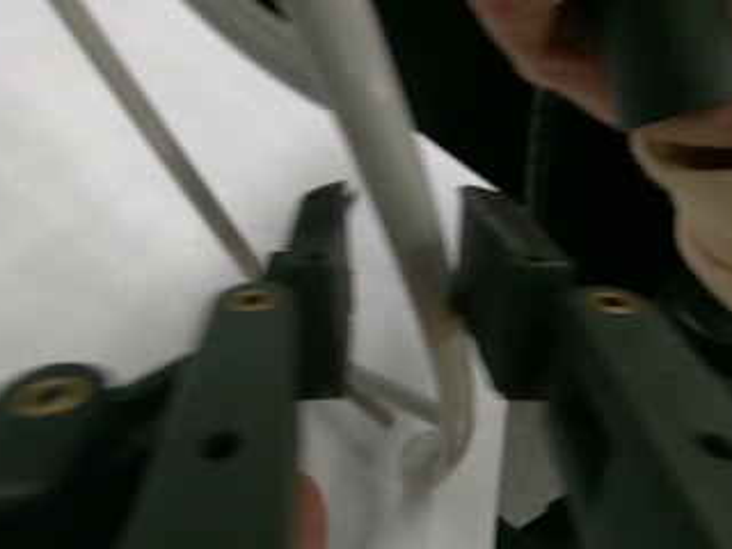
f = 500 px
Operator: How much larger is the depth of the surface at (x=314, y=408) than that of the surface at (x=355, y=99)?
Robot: Approximately 11 centimeters.
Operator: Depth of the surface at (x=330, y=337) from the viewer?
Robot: Approximately 9 centimeters.
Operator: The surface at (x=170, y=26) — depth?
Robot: Approximately 30 centimeters.
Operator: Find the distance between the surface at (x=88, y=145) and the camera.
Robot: Approximately 22 centimeters.
